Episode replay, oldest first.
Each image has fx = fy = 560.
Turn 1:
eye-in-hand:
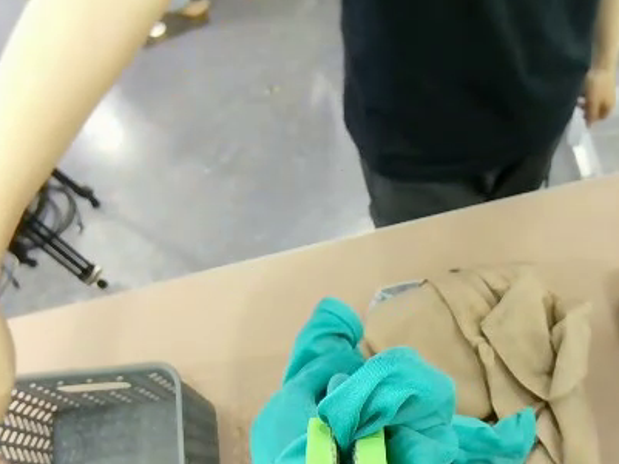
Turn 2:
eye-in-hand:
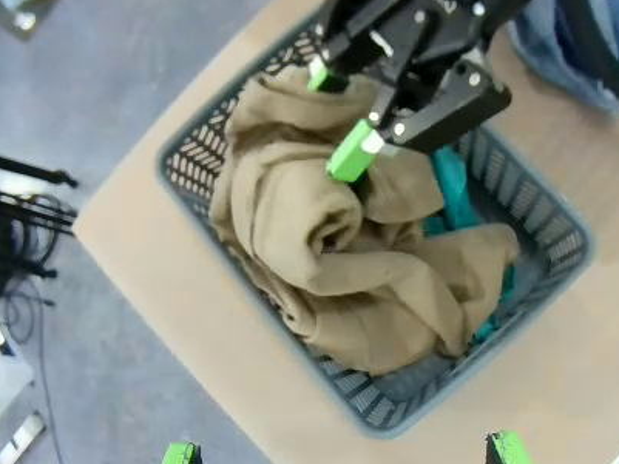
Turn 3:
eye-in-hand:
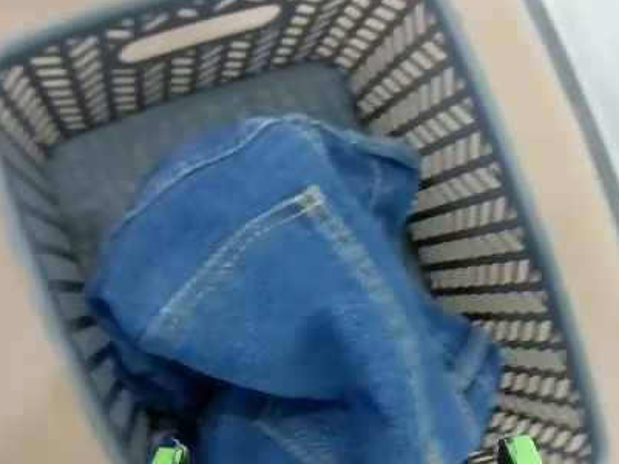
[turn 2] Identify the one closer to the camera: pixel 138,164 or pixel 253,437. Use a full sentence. Comparing pixel 138,164 and pixel 253,437, the smaller distance from the camera belongs to pixel 253,437.
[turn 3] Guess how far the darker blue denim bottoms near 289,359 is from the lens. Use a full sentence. Looking through the camera, the darker blue denim bottoms near 289,359 is about 0.20 m away.
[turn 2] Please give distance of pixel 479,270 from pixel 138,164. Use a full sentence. The real-world distance between pixel 479,270 and pixel 138,164 is approximately 0.39 m.
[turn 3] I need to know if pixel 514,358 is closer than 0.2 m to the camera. nope
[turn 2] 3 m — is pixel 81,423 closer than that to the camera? yep
